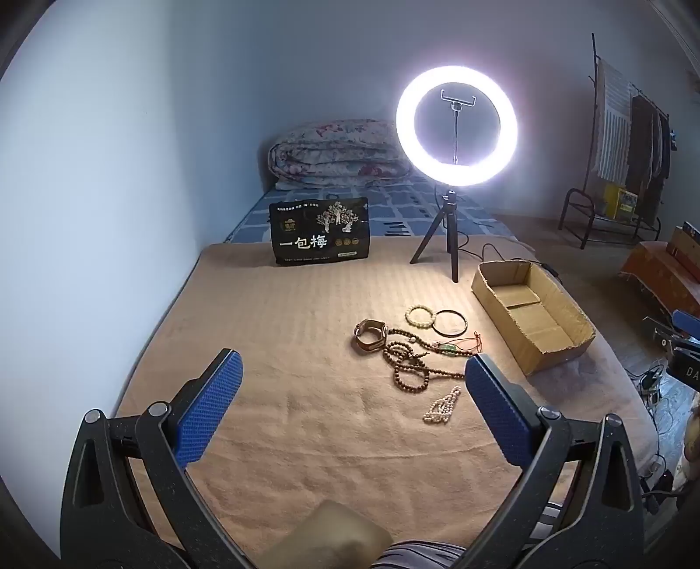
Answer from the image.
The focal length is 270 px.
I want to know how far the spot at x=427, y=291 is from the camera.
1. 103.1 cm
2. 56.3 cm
2
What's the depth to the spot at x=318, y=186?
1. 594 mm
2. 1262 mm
2
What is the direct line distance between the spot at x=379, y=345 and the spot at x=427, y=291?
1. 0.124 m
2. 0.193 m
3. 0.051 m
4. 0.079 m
2
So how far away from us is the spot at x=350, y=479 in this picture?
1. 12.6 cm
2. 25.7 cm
2
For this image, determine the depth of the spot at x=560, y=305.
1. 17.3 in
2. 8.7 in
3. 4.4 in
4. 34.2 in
1
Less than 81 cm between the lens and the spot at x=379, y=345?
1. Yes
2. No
1
